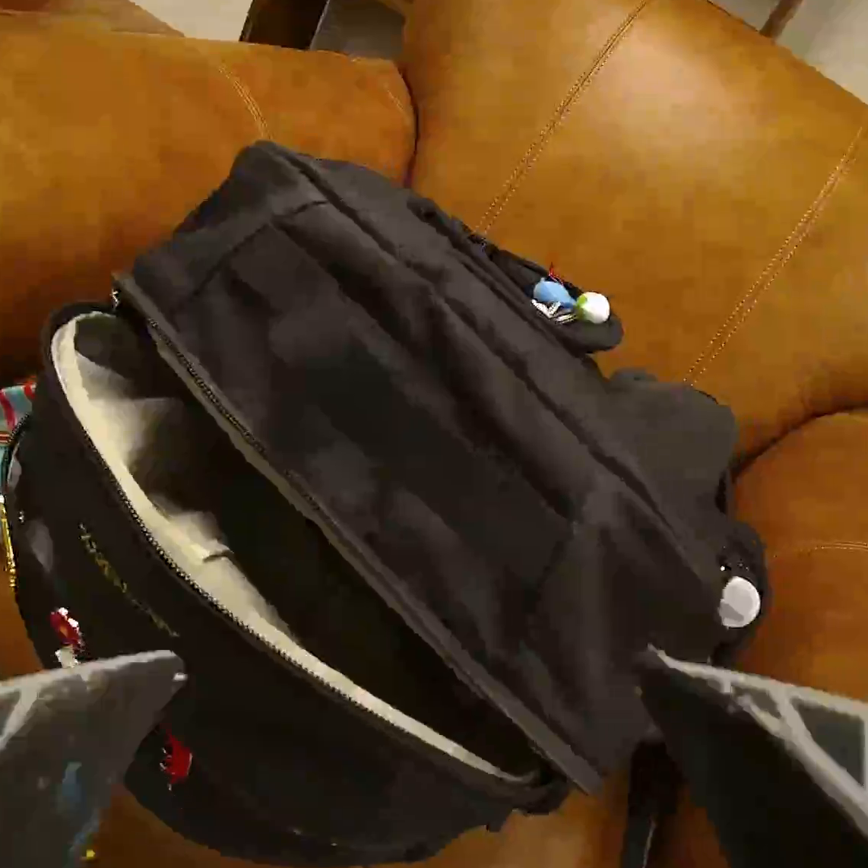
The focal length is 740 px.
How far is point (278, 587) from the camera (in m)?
0.239
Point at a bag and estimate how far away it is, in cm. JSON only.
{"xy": [324, 466], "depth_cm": 22.1}
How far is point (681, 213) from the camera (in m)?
0.764
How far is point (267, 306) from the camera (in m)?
0.230
